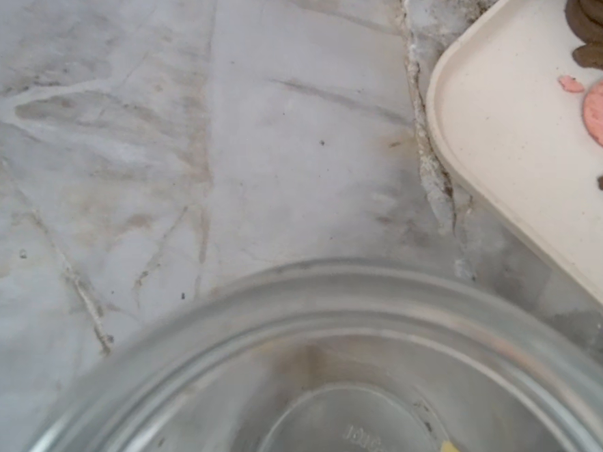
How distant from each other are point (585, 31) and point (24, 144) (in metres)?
0.22

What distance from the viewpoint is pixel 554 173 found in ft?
0.51

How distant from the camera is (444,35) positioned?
0.18 meters

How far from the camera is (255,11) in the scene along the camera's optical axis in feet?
0.63

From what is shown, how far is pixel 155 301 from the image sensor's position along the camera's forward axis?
0.521 ft

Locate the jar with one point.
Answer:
(343, 444)

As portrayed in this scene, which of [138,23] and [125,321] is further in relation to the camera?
[138,23]

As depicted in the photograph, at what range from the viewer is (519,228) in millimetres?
142

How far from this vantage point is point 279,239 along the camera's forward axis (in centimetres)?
16.1

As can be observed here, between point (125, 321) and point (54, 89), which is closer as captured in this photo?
point (125, 321)

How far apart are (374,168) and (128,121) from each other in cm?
9.5

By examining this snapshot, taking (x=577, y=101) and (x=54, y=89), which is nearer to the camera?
(x=577, y=101)

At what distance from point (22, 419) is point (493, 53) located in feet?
0.66

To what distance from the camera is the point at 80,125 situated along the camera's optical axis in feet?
0.60

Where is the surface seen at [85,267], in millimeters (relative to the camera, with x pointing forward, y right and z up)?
(165, -72, -13)

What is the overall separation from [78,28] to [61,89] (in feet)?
0.09

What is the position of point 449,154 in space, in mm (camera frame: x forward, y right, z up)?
(150, 50, 23)

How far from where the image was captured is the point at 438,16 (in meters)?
0.18
